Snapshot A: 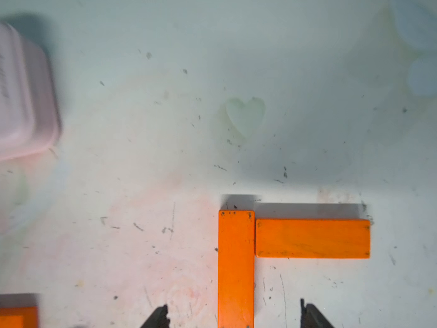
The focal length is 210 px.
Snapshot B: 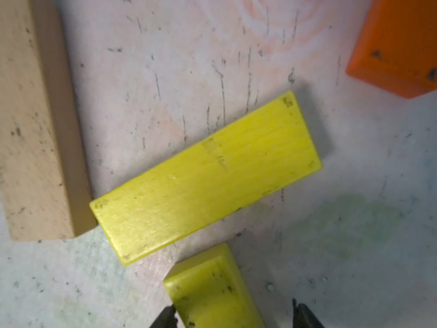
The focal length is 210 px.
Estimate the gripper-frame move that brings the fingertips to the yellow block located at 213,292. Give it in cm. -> 0.7 centimeters to the left, 1.6 centimeters up and 0.2 centimeters back
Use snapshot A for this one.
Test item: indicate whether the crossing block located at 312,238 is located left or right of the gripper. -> right
